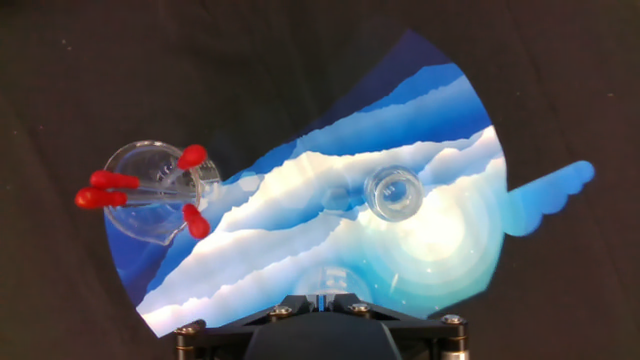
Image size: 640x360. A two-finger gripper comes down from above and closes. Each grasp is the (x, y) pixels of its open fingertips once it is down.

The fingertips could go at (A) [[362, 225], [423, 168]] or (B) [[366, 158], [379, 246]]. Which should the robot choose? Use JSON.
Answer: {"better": "B", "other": "blocked"}

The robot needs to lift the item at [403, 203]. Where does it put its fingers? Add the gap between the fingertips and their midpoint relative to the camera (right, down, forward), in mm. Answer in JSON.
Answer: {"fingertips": [[355, 197], [429, 202]], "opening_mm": 60, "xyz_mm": [56, 11, 370]}

